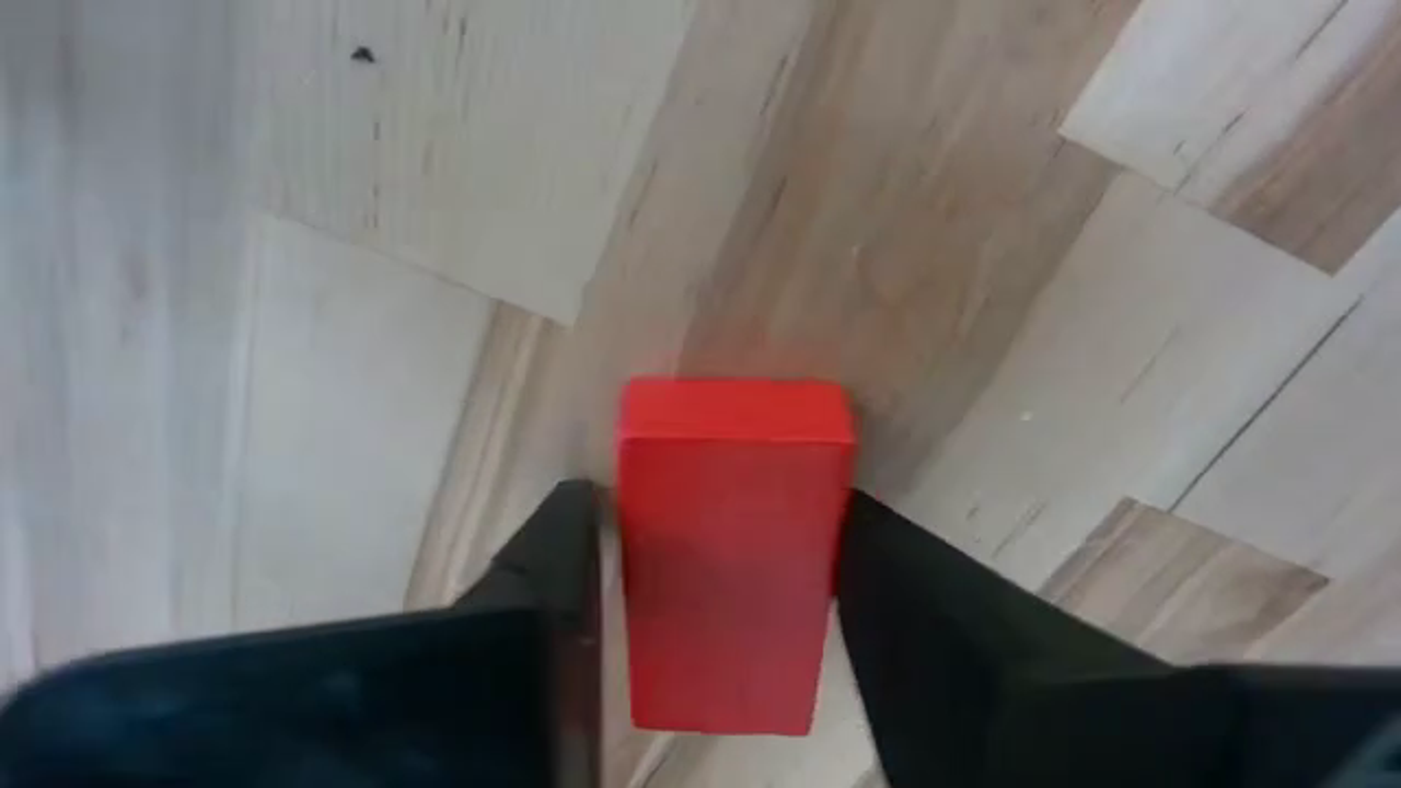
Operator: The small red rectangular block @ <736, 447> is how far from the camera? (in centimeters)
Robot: roughly 8.8 cm
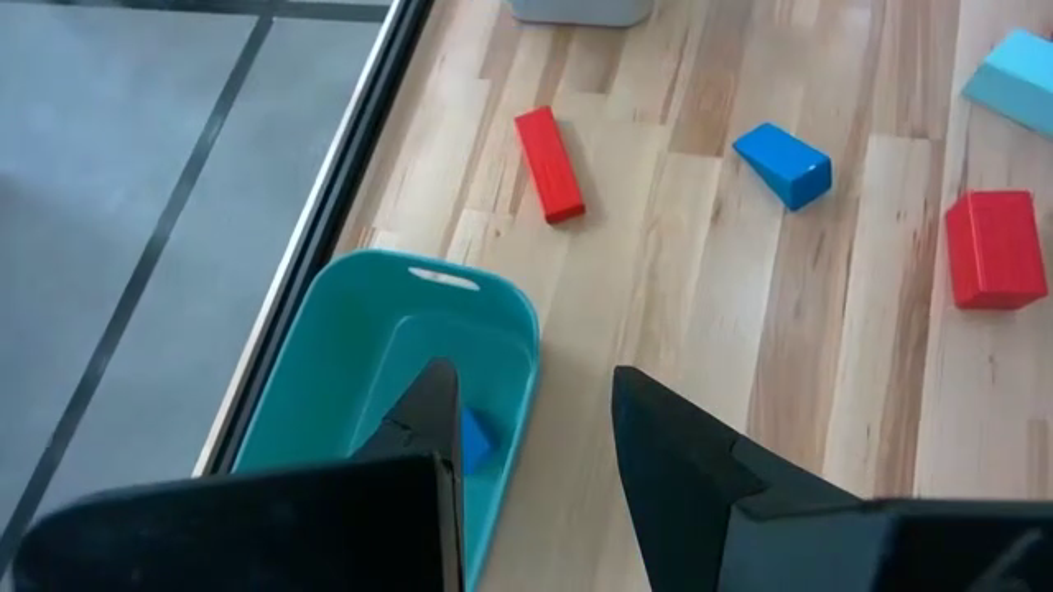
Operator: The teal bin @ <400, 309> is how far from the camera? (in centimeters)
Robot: roughly 37.5 cm
